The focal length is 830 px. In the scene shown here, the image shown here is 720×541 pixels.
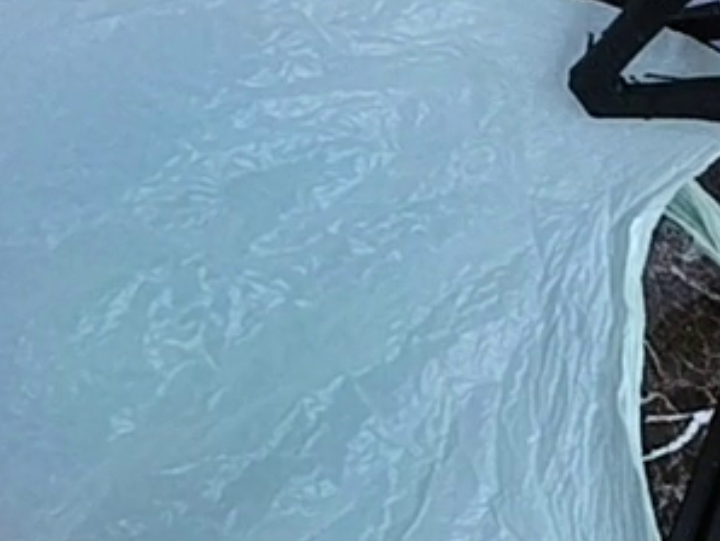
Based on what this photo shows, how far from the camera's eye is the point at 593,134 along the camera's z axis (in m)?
0.258

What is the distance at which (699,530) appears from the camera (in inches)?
13.76

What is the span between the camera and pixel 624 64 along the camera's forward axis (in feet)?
0.736

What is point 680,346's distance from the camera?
398 mm

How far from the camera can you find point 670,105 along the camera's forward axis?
22.7 centimetres

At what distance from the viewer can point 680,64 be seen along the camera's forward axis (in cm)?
24.1

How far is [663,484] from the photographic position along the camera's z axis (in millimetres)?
358
